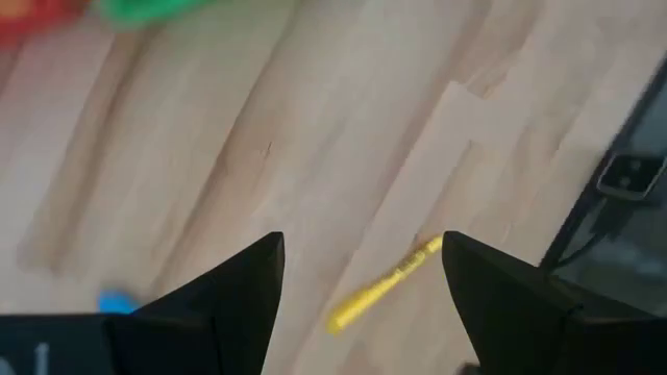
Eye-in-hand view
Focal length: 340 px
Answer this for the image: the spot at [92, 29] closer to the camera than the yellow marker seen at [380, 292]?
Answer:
Yes.
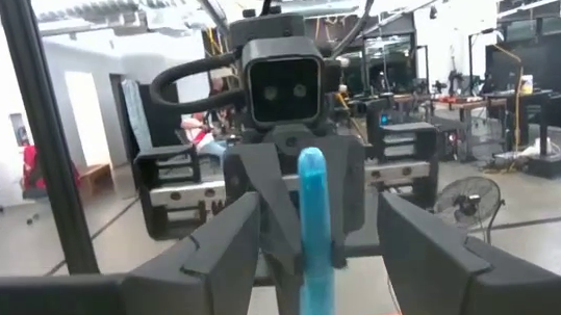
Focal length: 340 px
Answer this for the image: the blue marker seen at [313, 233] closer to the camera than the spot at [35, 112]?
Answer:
Yes.
